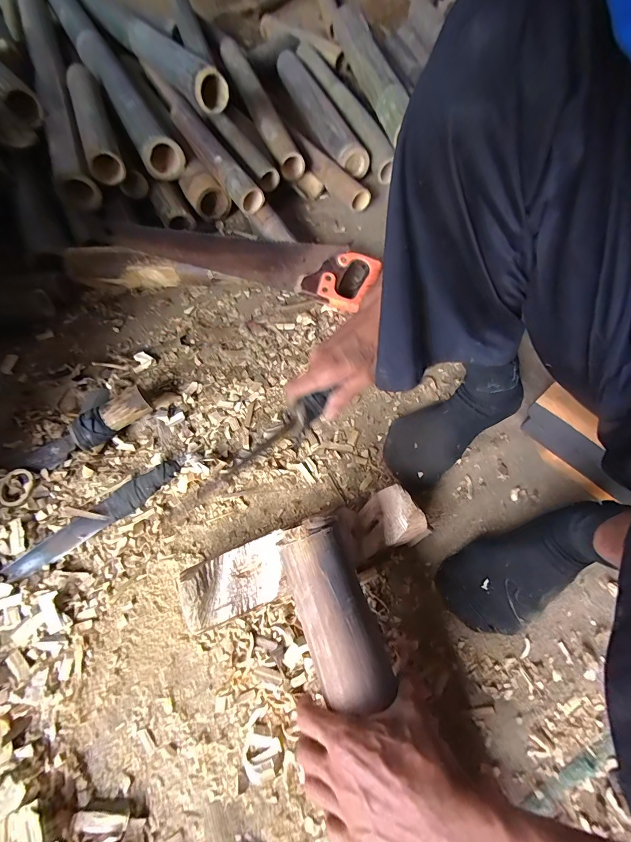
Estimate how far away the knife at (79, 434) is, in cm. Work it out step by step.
Opposite edges: (8, 469), (146, 399)
Actual span parallel to the image plane ≈ 22.9 cm
Span in the image = √((146 - 8)² + (469 - 399)²) = 155 px
Focal length ≈ 360 px
Depth = focal length × actual span / span in the image = 360 × 22.9 / 155 = 53.2 cm
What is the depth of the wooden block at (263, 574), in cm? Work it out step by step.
Opposite edges: (181, 606), (419, 508)
Actual span parallel to the image plane ≈ 33.0 cm
Span in the image = √((419 - 181)² + (606 - 508)²) = 257 px
Depth = focal length × actual span / span in the image = 360 × 33.0 / 257 = 46.2 cm
